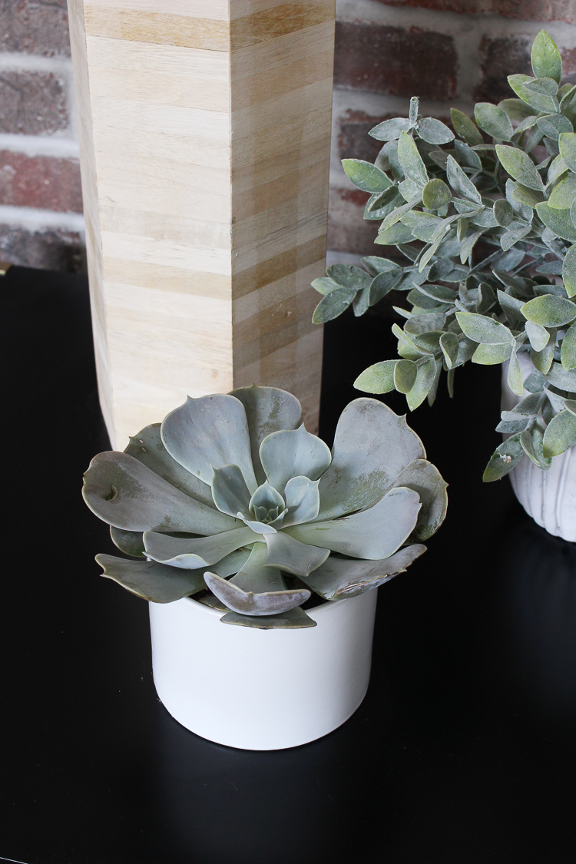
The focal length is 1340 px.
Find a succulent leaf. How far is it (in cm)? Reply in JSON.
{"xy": [144, 499], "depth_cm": 63.3}
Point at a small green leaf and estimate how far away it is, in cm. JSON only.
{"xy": [484, 329], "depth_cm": 64.2}
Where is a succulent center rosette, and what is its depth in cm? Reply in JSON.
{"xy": [264, 506], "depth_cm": 63.2}
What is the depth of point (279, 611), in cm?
56.8
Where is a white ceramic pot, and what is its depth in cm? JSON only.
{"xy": [262, 673], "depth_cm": 60.2}
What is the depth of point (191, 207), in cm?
69.2
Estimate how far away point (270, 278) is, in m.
0.74
